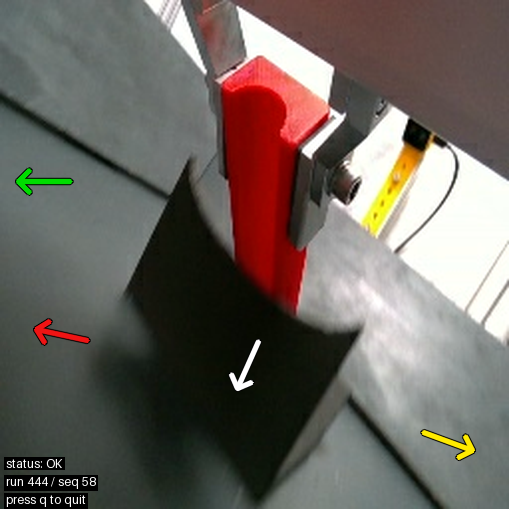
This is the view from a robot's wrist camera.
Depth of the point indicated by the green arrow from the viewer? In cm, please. Around 19.9 cm
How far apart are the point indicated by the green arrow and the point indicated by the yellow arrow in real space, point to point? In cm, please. Around 42.8 cm
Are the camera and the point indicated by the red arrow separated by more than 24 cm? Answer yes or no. No
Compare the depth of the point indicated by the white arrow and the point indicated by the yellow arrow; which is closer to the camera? The point indicated by the white arrow
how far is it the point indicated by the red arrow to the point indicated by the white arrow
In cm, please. Around 8.6 cm
